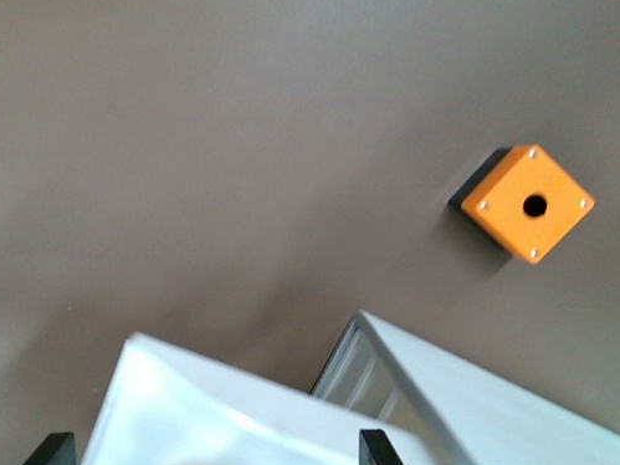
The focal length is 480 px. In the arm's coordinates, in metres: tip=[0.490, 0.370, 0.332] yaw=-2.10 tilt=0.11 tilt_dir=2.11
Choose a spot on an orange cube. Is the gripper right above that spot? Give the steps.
Orange cube: at (528, 204)
Where the gripper would land: (251, 253)
Gap right in the picture ≈ 0.246 m
Gap up in the picture ≈ 0.053 m
Picture right, in the arm's axes = (cos(yaw), sin(yaw)) = (cos(-2.10), sin(-2.10)) = (-0.505, -0.863)
Picture up, in the arm's axes = (-sin(yaw), cos(yaw)) = (0.863, -0.505)
Move = gap right × picture right + gap up × picture up = 0.246 × (-0.505, -0.863) + 0.053 × (0.863, -0.505) = (-0.078, -0.239) m
New position = tip + move = (0.490, 0.370) + (-0.078, -0.239) = (0.412, 0.131) m
Distance to move = √((-0.078)² + (-0.239)²) = 0.251 m
Lined up (within 0.02 m)? 0.251 ≥ 0.02, so no
